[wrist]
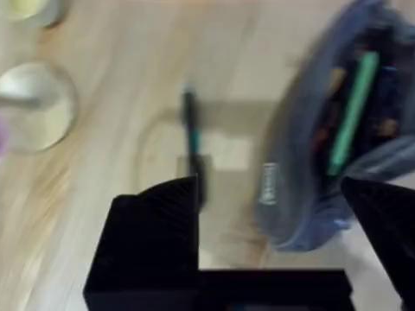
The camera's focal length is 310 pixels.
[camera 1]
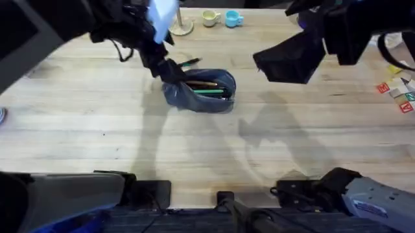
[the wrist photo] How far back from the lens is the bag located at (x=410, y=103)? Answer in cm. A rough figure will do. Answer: 27 cm
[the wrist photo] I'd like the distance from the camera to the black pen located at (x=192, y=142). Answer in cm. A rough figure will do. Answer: 33 cm
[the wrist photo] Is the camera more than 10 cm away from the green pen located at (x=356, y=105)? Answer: Yes
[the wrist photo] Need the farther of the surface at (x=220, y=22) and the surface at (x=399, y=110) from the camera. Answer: The surface at (x=220, y=22)
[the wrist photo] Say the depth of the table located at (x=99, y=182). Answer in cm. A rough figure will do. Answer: 35 cm
